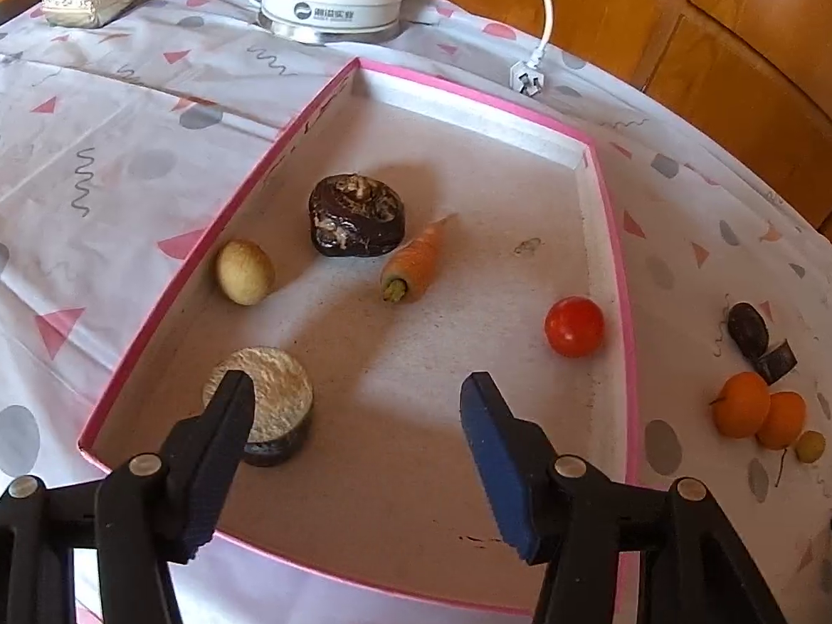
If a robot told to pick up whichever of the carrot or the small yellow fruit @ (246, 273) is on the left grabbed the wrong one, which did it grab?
The carrot

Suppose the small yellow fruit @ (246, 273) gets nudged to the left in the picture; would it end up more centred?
No

